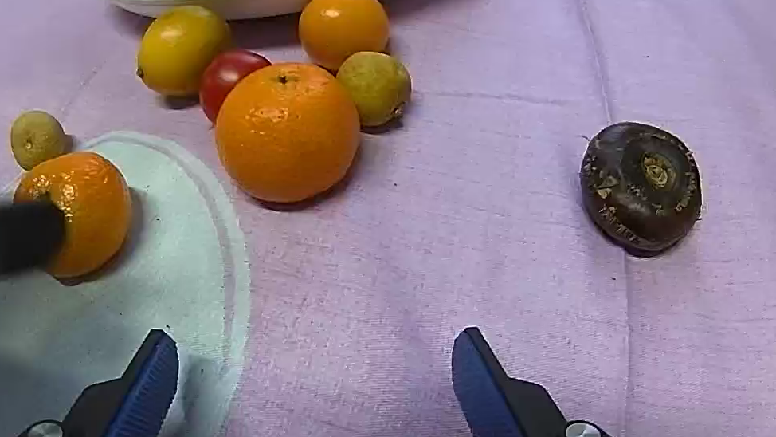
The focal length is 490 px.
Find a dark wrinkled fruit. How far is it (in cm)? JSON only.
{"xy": [639, 176], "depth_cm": 12.6}
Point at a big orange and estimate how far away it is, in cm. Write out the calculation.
Position in the image: (289, 123)
Opposite edges: (221, 159), (354, 105)
Size in pixels = sqrt((354 - 221)^2 + (159 - 105)^2) = 144 px
Physical size: about 4.4 cm
Depth = focal length * physical size / size in pixels = 490 * 4.4 / 144 = 15.0 cm
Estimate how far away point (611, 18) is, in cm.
19.8
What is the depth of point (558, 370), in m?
0.114
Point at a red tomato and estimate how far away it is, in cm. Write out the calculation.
Position in the image: (232, 64)
Opposite edges: (200, 104), (251, 52)
Size in pixels = sqrt((251 - 200)^2 + (104 - 52)^2) = 73 px
Physical size: about 2.7 cm
Depth = focal length * physical size / size in pixels = 490 * 2.7 / 73 = 18.1 cm
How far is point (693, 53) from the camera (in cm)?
17.5
